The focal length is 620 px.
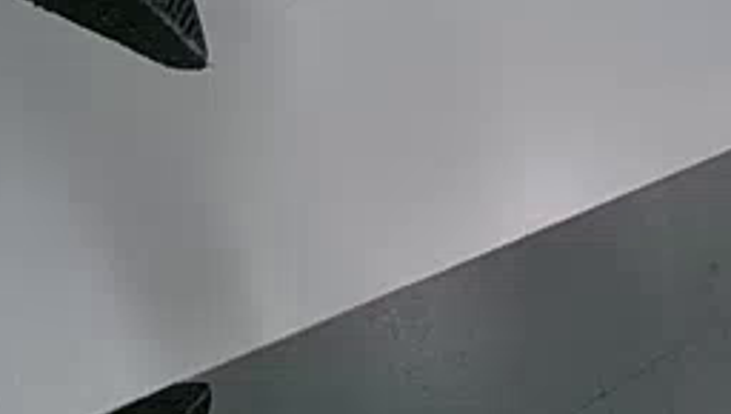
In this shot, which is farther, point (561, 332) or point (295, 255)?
point (561, 332)

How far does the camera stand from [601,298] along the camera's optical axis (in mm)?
1298

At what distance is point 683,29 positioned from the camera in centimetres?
36.3

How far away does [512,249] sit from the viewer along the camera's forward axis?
4.089 ft

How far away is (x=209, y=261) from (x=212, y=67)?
0.08 m

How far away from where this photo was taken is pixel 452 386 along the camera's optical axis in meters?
1.16

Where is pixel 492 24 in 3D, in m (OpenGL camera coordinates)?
(0.066, 0.094, -0.315)

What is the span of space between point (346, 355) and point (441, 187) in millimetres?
861

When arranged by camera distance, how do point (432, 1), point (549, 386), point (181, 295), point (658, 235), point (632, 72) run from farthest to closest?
1. point (658, 235)
2. point (549, 386)
3. point (632, 72)
4. point (432, 1)
5. point (181, 295)

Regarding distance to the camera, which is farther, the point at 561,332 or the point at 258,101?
the point at 561,332

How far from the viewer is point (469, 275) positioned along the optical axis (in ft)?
3.95

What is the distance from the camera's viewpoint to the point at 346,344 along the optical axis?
110.7cm

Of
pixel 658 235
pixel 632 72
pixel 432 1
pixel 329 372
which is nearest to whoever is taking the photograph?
pixel 432 1

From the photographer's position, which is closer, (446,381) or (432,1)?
(432,1)

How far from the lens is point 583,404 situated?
1243mm

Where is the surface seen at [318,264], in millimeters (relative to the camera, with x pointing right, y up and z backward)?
(-19, -24, -265)

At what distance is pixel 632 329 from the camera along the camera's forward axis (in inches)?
51.71

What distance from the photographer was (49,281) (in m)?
0.23

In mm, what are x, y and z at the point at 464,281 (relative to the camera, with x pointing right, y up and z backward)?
(195, -146, -1200)

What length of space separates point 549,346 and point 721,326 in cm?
51.9

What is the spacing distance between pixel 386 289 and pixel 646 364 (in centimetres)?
125.5

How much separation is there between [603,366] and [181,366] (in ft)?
4.00

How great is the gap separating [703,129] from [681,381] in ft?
3.95
